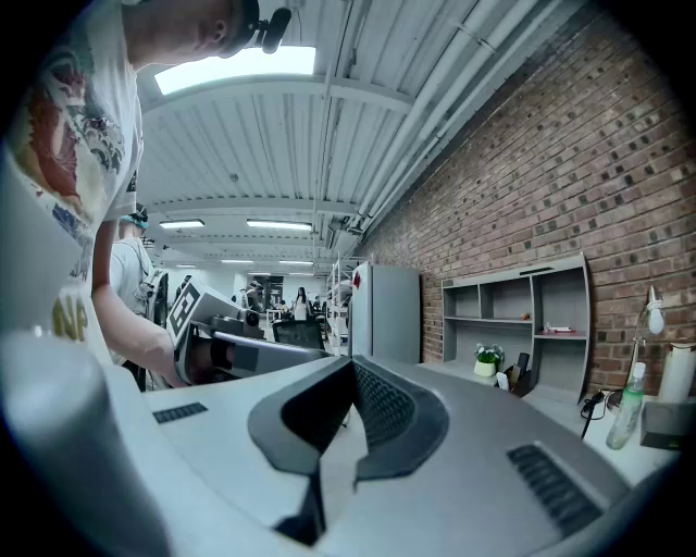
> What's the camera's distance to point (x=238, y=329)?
0.16 m.
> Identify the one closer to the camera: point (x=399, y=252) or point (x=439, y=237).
Point (x=439, y=237).
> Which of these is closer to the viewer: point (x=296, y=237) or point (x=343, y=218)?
Point (x=343, y=218).
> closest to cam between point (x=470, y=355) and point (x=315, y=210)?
Point (x=470, y=355).
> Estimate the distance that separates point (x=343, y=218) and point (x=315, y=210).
0.83 m.
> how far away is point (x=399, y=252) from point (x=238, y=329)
2.09 m.
